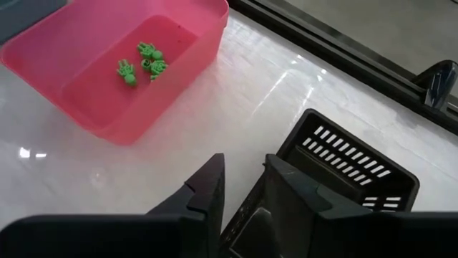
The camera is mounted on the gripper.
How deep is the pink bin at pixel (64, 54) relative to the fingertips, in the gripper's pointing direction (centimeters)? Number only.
15.8
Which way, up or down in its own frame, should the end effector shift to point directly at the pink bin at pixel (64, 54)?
up
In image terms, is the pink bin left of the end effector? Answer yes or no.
yes
